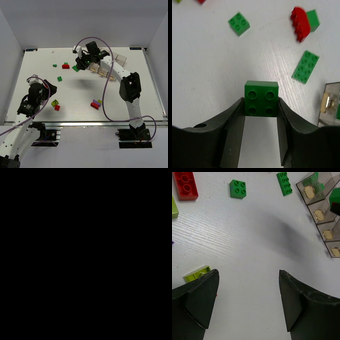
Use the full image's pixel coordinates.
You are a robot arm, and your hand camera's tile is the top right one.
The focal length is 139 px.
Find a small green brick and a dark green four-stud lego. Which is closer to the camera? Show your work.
Small green brick: pixel (239, 23), depth ≈ 27.9 cm
Dark green four-stud lego: pixel (261, 98), depth ≈ 12.8 cm
Comparison: 12.8 < 27.9
Answer: dark green four-stud lego
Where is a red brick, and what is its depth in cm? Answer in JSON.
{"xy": [298, 23], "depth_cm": 26.9}
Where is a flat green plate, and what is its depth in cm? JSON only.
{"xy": [305, 66], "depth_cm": 28.3}
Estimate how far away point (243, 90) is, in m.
0.295
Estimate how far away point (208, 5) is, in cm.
30.1
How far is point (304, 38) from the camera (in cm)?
27.1
